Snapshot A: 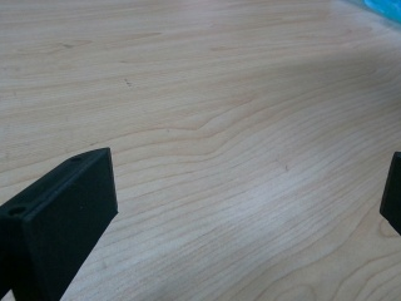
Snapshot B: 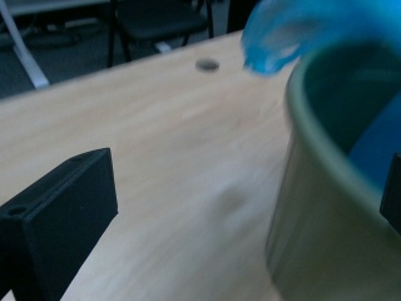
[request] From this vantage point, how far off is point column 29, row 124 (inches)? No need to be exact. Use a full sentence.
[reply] From the viewpoint of this photo, point column 29, row 124 is 16 inches away.
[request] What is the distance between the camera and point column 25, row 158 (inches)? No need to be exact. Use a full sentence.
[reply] The camera sees point column 25, row 158 at a depth of 15 inches.
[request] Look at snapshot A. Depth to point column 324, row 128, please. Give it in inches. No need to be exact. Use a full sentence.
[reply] In camera coordinates, point column 324, row 128 has a depth of 8 inches.
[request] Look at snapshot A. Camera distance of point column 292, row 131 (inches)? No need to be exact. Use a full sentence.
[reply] Point column 292, row 131 has a depth from the camera of 8 inches.
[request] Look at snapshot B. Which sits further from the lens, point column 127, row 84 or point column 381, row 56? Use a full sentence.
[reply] Seen from the camera, of point column 381, row 56 and point column 127, row 84 the further one is point column 127, row 84.
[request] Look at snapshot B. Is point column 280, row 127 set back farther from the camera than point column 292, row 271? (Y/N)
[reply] Y
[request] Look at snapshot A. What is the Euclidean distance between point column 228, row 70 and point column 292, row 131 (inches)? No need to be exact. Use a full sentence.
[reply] The estimated distance from point column 292, row 131 to point column 228, row 70 is 4 inches.
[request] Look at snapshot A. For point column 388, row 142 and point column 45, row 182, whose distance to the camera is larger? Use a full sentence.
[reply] Ranking point column 388, row 142 and point column 45, row 182 by depth, the farther comes out as point column 388, row 142.
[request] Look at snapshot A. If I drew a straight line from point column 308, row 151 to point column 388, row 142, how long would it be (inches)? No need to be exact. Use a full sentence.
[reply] Measured in 3D, the distance from point column 308, row 151 to point column 388, row 142 is 3 inches.
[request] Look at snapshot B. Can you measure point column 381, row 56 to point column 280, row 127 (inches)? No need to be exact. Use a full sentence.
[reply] The estimated distance from point column 280, row 127 to point column 381, row 56 is 9 inches.
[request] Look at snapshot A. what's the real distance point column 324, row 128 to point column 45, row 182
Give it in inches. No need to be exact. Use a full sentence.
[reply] The Euclidean distance from point column 324, row 128 to point column 45, row 182 measures 7 inches.
